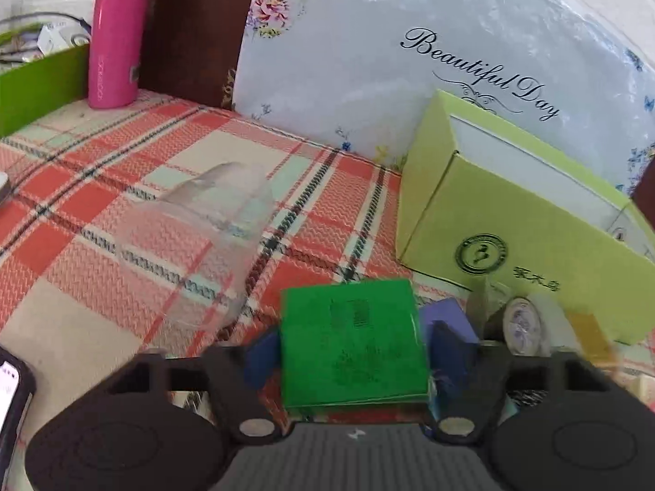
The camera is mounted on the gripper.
Question: Between the pink bottle at pixel [119, 25] and the round silver-topped tin at pixel [520, 328], what's closest to the camera?
Answer: The round silver-topped tin

Question: which one closer to camera, the green box at pixel [353, 344] or the open lime-green box at pixel [538, 230]?
Answer: The green box

Question: I need the width of the green box at pixel [353, 344]. A rough figure will do.
Answer: Approx. 6 cm

Question: how far between the round silver-topped tin at pixel [520, 328] and the pink bottle at pixel [119, 25]
A rough figure will do.
Answer: Approx. 43 cm

